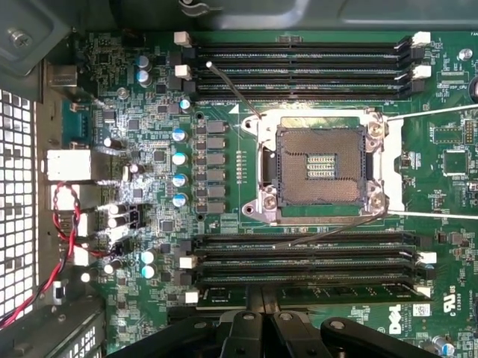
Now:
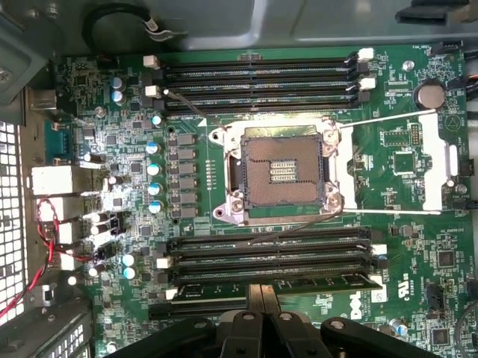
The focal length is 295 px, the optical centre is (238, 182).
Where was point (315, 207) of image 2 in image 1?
[355, 208]
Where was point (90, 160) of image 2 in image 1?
[110, 146]
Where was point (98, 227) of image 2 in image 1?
[116, 219]
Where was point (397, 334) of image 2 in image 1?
[442, 353]
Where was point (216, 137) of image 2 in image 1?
[248, 126]
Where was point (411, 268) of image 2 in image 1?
[459, 280]
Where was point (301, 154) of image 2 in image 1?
[342, 148]
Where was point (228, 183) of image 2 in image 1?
[261, 177]
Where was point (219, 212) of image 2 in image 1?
[249, 208]
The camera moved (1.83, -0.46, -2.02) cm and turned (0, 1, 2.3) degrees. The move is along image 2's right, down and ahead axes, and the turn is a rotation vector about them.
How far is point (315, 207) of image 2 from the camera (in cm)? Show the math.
In image 1: (355, 208)
Lens distortion: small
Corrected for the turn = (355, 208) rotated by (0, -1, -2.3) degrees = (350, 203)
Disparity in x = 350 - 315 = 35 px
Pixels from centre = 350 - 238 = 112 px
Depth = (focal length * move right - pixels from centre * move ahead) / disparity = (295 * 1.83 - 112 * (-2.02)) / 35 = (539.85 - (-226.24)) / 35 = 766.09 / 35 = 21.9 cm
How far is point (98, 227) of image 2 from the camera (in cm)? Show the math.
In image 1: (116, 219)
Lens distortion: small
Corrected for the turn = (116, 219) rotated by (0, -1, -2.3) degrees = (112, 224)
Disparity in x = 112 - 98 = 14 px
Pixels from centre = 112 - 238 = -126 px
Depth = (focal length * move right - pixels from centre * move ahead) / disparity = (295 * 1.83 - (-126) * (-2.02)) / 14 = (539.85 - 254.52) / 14 = 285.33 / 14 = 20.4 cm
